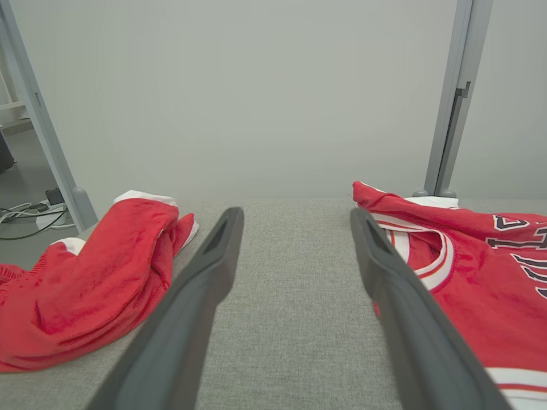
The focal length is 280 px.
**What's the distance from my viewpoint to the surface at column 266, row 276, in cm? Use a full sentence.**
The surface at column 266, row 276 has a depth from the camera of 27.9cm.

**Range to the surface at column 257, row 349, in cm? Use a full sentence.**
The distance from the camera to the surface at column 257, row 349 is 21.2cm.

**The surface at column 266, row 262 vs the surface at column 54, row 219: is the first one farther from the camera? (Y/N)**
N.

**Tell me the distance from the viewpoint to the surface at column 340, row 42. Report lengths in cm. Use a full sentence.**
Seen from the camera, the surface at column 340, row 42 lies at a depth of 55.0cm.

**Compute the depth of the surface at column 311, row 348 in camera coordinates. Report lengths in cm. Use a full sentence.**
The image puts the surface at column 311, row 348 at a depth of 20.7cm.

